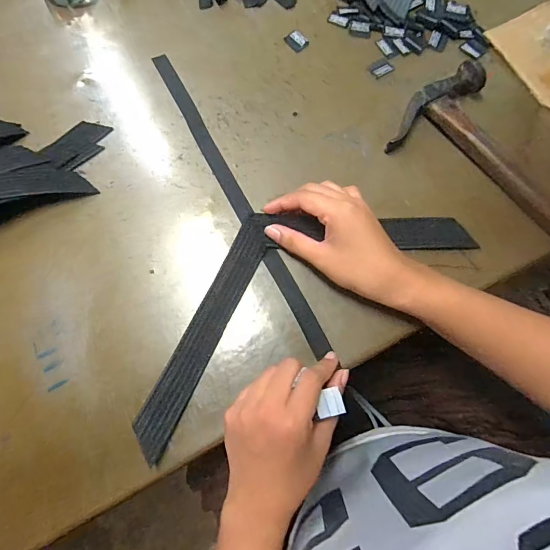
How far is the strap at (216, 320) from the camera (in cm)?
35.1
